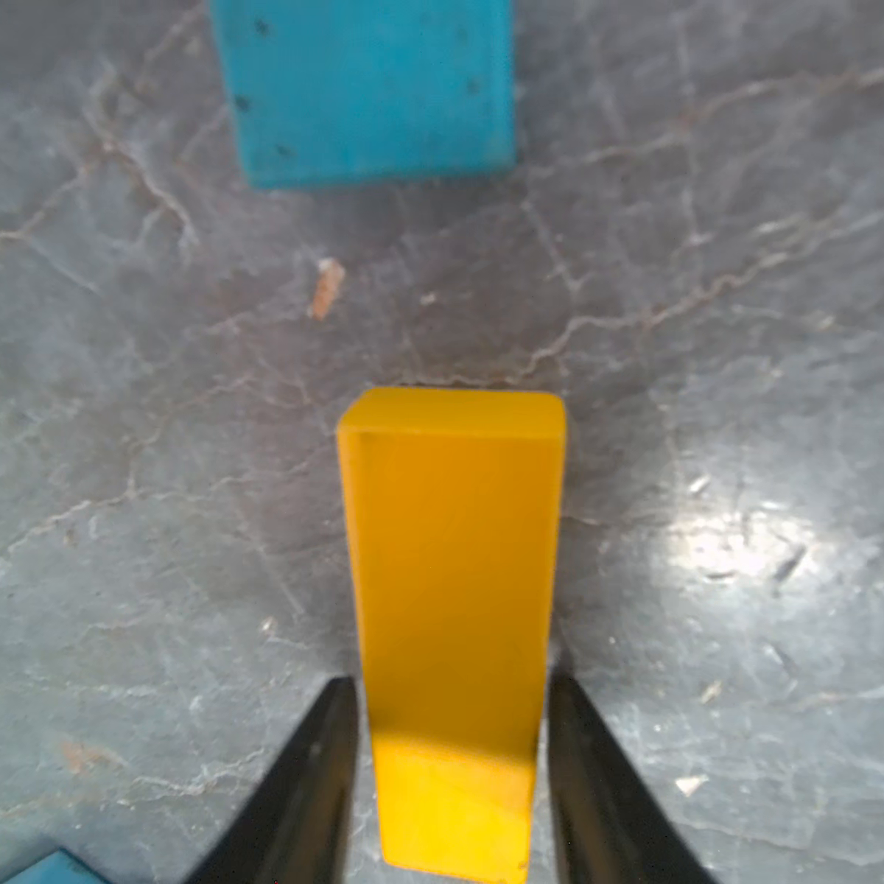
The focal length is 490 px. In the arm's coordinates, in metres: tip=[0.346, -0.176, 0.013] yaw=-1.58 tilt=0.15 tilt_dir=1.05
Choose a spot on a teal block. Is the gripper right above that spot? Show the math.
Teal block: at (366, 87)
Going straight down, the gripper lands at: (448, 707)
Error right in the picture ≈ -0.006 m
Error up in the picture ≈ 0.094 m
Picture right, in the arm's axes = (cos(yaw), sin(yaw)) = (cos(-1.58), sin(-1.58)) = (-0.009, -1.000)
Picture up, in the arm's axes = (-sin(yaw), cos(yaw)) = (1.000, -0.009)
Move = error right × picture right + error up × picture up = -0.006 × (-0.009, -1.000) + 0.094 × (1.000, -0.009) = (0.094, 0.005) m
Target = tip + move = (0.346, -0.176) + (0.094, 0.005) = (0.440, -0.171) m
Distance to move = √(0.094² + 0.005²) = 0.094 m
Lined up (within 0.02 m)? 0.094 ≥ 0.02, so no
